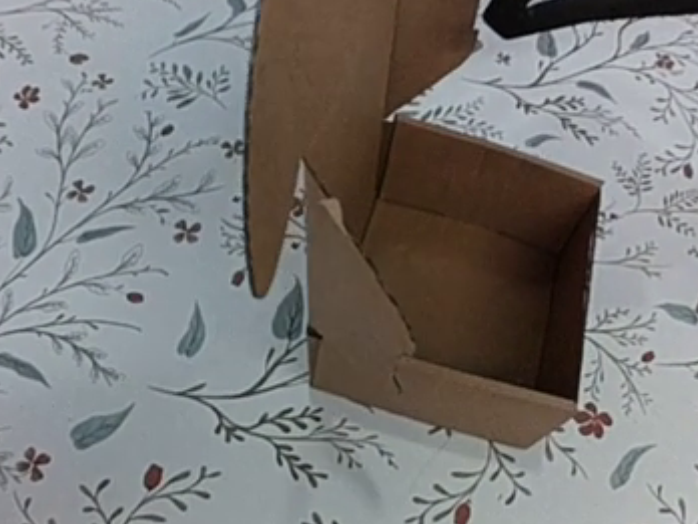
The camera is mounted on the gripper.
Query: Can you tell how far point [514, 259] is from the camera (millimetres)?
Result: ~335mm
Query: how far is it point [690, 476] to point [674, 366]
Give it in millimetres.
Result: ~58mm
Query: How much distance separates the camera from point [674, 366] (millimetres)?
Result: ~323mm
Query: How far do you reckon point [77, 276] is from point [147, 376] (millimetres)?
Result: ~63mm
